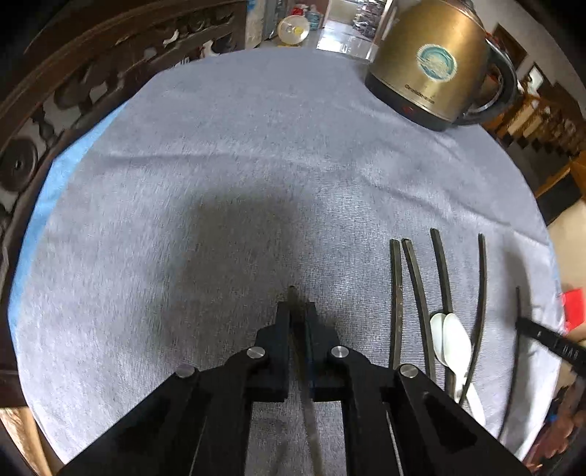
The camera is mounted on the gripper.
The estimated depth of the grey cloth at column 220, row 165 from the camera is 15.1 cm.
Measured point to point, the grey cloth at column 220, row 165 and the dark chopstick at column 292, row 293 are 10.5 cm apart.
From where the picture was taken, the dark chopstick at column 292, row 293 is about 12.6 cm away.
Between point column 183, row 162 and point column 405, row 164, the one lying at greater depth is point column 405, row 164.
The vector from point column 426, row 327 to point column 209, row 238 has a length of 15.3 cm.
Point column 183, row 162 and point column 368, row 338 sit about 17.8 cm from each other.
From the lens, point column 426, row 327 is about 12.8 cm away.
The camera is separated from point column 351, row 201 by 15.6 cm.
